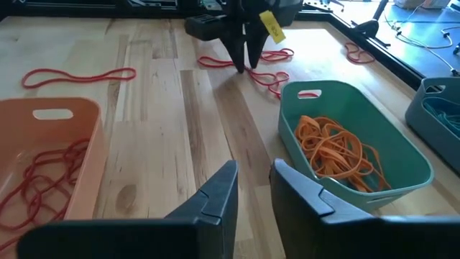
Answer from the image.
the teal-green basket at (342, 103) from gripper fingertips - 23.5 centimetres
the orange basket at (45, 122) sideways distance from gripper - left: 19.6 centimetres
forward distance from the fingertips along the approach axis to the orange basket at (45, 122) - 11.9 centimetres
